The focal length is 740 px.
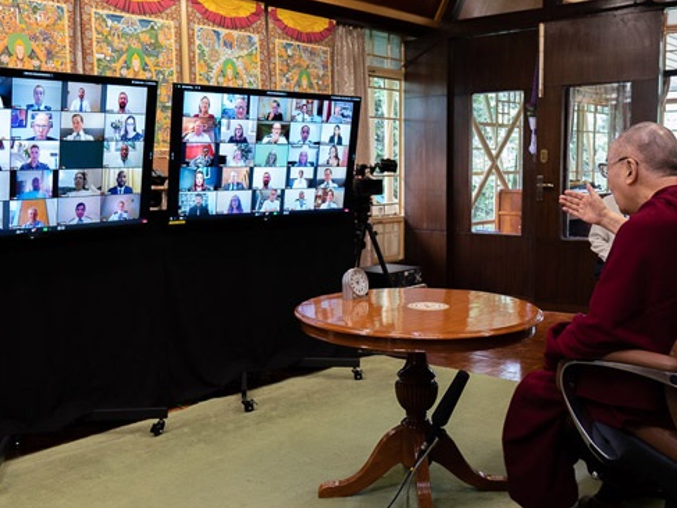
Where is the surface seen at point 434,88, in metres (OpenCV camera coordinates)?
(0.92, -1.59, 7.08)

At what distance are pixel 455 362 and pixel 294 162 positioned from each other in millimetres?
1631

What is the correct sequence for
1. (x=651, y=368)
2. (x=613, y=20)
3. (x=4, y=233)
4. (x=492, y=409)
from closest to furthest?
(x=651, y=368) < (x=4, y=233) < (x=492, y=409) < (x=613, y=20)

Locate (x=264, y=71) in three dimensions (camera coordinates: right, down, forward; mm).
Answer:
(-577, -1430, 5814)

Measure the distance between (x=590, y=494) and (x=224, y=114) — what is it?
247 cm

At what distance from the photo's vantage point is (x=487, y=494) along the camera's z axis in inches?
108

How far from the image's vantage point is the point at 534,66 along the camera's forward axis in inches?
252

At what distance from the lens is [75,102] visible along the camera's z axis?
3.17m

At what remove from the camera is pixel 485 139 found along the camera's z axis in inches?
270

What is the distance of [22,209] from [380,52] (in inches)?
181

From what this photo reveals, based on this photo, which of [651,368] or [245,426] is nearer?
[651,368]

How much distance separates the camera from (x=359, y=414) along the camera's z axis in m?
3.64

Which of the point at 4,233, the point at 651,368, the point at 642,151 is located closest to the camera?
the point at 651,368

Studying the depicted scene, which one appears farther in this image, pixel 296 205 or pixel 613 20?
pixel 613 20

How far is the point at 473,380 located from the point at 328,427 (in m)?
1.11

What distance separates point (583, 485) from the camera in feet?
9.34

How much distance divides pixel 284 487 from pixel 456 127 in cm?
490

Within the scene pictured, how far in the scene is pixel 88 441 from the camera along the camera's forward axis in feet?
11.0

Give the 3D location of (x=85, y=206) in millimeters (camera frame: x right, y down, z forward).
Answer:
(-1133, -212, 3333)

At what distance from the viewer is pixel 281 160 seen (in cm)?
414

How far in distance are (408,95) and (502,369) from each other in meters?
3.66

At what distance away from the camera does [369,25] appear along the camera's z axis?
21.9 feet

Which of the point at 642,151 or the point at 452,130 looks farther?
the point at 452,130
